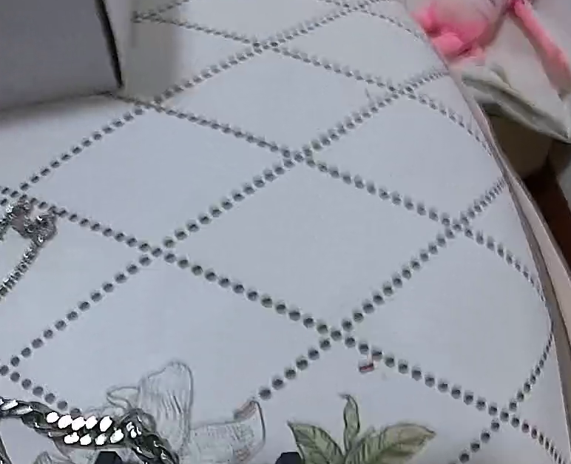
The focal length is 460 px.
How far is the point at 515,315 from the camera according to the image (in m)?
0.15

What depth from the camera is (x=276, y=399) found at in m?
0.12

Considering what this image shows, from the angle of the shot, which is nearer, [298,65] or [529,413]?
[529,413]

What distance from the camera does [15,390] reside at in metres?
0.12

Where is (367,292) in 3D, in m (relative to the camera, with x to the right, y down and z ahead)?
(0.027, 0.019, 0.145)

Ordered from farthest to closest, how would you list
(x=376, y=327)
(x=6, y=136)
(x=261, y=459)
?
(x=6, y=136), (x=376, y=327), (x=261, y=459)

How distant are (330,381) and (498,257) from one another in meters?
0.08

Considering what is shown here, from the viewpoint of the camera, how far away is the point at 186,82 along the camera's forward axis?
0.597ft

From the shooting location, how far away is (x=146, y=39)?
195 millimetres

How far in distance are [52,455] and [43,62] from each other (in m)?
0.14

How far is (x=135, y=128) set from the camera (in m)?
0.17

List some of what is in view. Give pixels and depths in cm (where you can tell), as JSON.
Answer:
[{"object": "thick silver chain", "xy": [76, 436]}, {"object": "pink toy", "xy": [490, 9], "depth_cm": 61.3}]

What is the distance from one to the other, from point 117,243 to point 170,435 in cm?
6.4

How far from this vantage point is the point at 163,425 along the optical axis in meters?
0.12

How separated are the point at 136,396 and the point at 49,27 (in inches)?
5.24

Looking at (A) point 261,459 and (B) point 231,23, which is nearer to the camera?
(A) point 261,459

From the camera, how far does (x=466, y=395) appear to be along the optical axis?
0.435 feet

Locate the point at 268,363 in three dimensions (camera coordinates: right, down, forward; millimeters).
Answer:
(-5, 38, 130)
